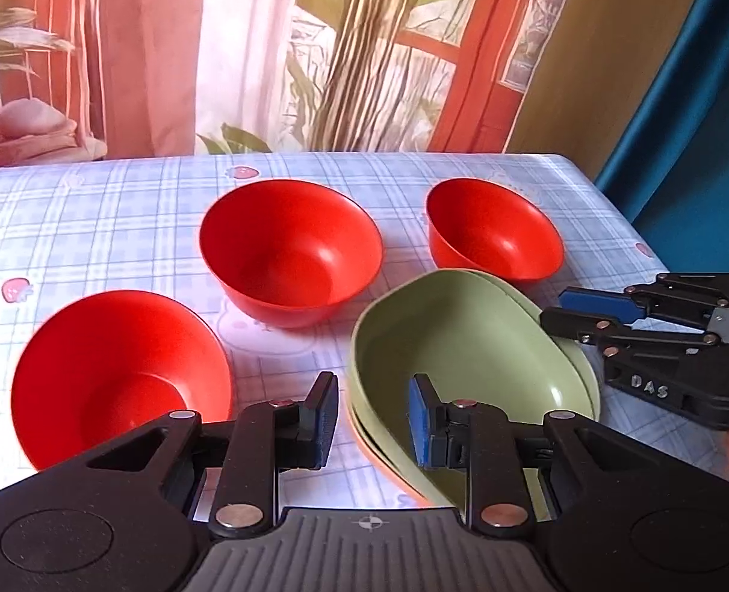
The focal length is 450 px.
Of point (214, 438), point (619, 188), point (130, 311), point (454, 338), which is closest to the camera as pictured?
point (214, 438)

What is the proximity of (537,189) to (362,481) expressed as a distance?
0.38 metres

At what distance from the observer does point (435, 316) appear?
26.2 cm

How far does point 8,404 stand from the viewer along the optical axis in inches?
7.47

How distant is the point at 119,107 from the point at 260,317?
32.7 cm

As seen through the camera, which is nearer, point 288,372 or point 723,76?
point 288,372

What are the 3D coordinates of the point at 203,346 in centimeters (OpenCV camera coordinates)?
(-7.6, 2.4, 20.6)

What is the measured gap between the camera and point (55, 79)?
1.120 feet

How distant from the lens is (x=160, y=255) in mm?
290

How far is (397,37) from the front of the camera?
1.326ft

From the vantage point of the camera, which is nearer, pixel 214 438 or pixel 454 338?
pixel 214 438

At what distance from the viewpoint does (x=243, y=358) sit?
0.25 metres

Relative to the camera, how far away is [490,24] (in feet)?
1.33

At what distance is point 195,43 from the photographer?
0.37m

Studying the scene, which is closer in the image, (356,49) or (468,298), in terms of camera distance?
(468,298)

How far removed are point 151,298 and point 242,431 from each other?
0.14 metres

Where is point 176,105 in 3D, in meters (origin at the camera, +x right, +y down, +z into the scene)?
(-0.198, -0.196, 0.416)

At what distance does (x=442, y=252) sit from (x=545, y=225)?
9.9cm

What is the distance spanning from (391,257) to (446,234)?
0.05 metres

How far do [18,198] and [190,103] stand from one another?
20.6 centimetres

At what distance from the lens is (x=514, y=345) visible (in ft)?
0.88

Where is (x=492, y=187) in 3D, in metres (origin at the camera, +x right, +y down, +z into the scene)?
(0.103, -0.087, 0.350)

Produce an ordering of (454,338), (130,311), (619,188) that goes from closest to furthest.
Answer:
(130,311) < (454,338) < (619,188)
